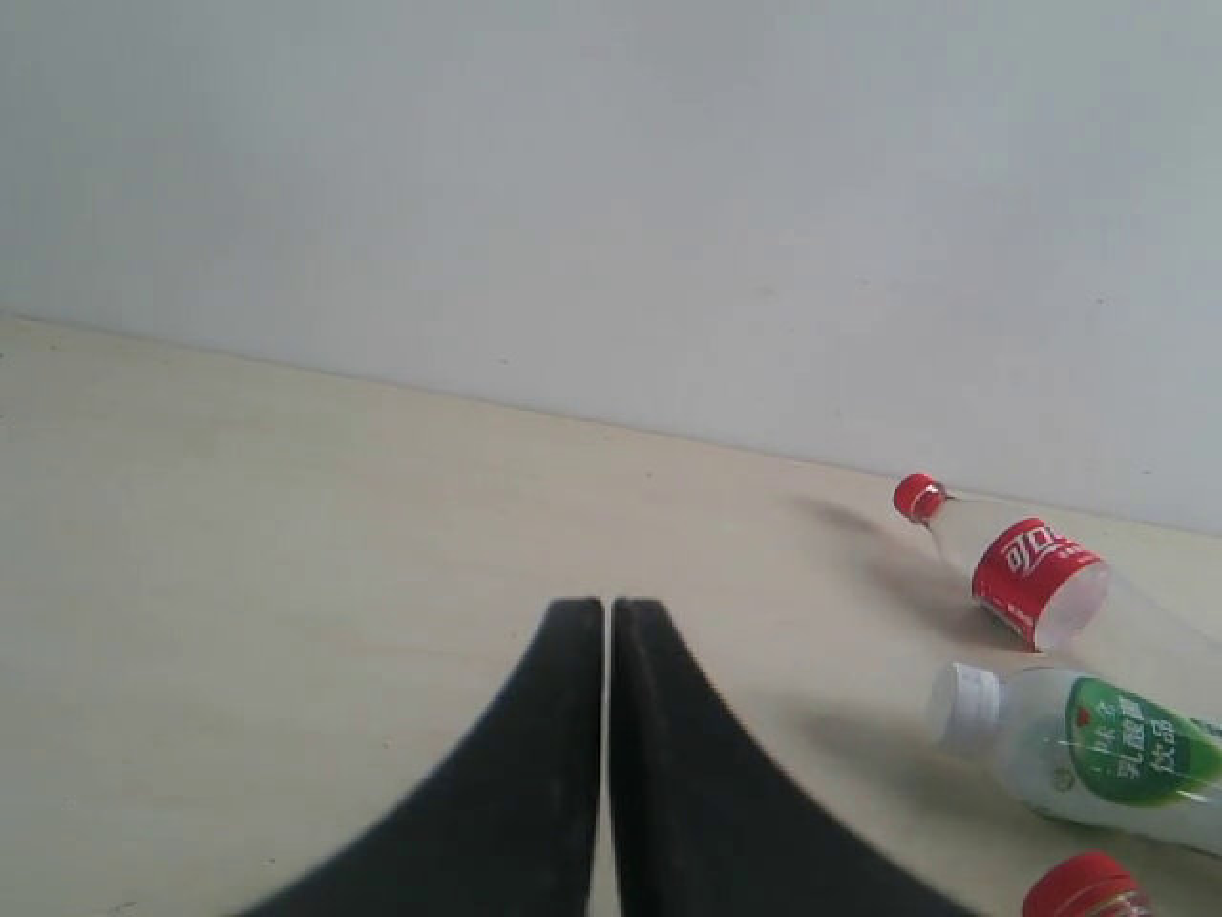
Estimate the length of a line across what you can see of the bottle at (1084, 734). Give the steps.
Actual size ≈ 5.9 cm
Edge pixels: (1065, 818), (1098, 678)
Size in the image = √((1098 - 1065)² + (818 - 678)²) = 144 px
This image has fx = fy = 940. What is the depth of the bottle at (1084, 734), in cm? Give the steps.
Distance = focal length · actual size / size in the image = 940 · 5.9 / 144 = 38.5 cm
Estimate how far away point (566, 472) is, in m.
0.625
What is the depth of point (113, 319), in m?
0.661
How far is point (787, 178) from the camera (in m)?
0.623
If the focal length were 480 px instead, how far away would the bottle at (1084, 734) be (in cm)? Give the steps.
Distance = focal length · actual size / size in the image = 480 · 5.9 / 144 = 19.7 cm
